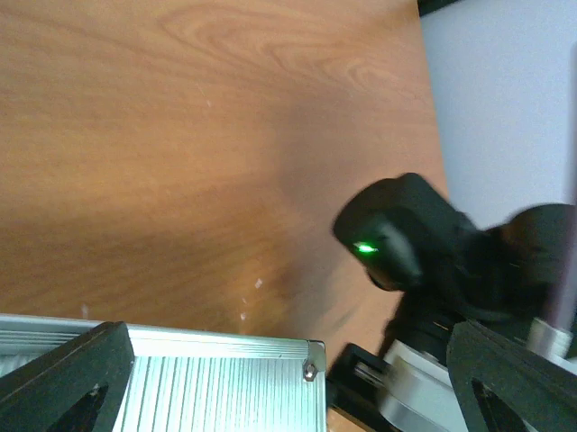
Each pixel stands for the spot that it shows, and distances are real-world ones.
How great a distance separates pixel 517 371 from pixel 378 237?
0.134 m

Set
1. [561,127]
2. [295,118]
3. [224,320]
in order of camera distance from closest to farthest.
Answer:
[224,320]
[295,118]
[561,127]

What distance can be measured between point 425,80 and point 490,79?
0.686ft

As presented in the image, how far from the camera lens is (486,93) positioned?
66.0 cm

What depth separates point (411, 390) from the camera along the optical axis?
0.471 ft

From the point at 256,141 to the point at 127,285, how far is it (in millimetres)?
116

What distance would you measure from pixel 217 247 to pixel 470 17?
705 mm

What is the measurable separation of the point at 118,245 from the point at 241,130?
0.100 m

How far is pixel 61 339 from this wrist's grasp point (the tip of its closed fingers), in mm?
62

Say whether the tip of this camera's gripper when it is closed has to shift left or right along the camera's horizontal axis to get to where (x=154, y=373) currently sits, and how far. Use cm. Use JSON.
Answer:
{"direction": "left", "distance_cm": 4.4}

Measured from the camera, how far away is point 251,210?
21.4 centimetres

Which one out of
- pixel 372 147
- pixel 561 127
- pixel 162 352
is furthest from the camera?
pixel 561 127

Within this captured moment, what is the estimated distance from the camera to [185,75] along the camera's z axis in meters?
0.182

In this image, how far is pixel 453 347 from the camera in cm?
9.3

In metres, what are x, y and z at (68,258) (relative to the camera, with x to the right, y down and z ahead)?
(-0.082, 0.016, 0.133)

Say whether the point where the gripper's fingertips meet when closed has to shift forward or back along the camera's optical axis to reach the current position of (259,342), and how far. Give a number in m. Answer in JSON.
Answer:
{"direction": "forward", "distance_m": 0.051}

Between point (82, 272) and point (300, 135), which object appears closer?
point (82, 272)

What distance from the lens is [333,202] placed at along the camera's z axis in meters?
0.291

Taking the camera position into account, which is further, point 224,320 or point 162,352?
point 224,320

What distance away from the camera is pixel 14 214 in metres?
0.121

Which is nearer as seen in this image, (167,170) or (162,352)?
(162,352)

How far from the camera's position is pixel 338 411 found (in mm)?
194

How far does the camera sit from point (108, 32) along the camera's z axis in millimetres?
151

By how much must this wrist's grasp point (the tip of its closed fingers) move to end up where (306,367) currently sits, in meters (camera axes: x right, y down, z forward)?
(0.009, 0.035, 0.068)

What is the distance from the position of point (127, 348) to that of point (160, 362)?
0.078 ft

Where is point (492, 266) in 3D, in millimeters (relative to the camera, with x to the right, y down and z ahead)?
(122, 29, 205)

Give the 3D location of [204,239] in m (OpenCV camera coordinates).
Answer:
(-0.042, 0.011, 0.185)
